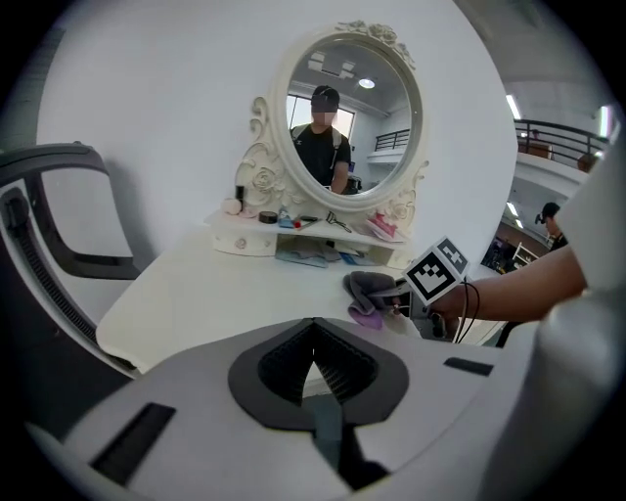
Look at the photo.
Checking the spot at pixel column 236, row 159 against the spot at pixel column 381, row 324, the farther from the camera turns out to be the spot at pixel column 236, row 159.
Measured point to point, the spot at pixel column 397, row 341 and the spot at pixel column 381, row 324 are 24.1 cm apart.
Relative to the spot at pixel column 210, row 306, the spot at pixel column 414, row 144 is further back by 18.2 cm.
